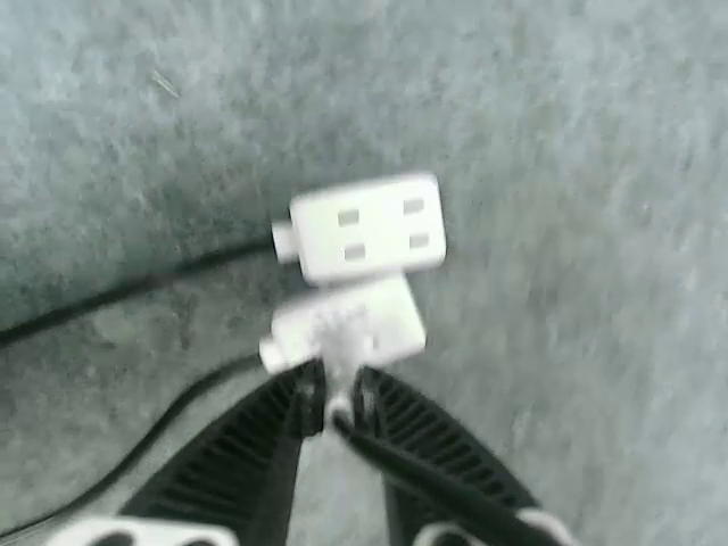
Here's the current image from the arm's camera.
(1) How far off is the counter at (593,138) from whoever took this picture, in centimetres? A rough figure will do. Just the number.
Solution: 19
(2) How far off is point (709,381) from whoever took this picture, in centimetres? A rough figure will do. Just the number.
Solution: 22
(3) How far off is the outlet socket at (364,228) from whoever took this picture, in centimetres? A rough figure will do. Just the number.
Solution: 17
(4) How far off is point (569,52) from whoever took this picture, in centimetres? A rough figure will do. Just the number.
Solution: 18
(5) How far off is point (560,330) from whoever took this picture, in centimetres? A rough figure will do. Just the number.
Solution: 21
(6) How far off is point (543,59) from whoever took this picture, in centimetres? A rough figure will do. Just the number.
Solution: 18
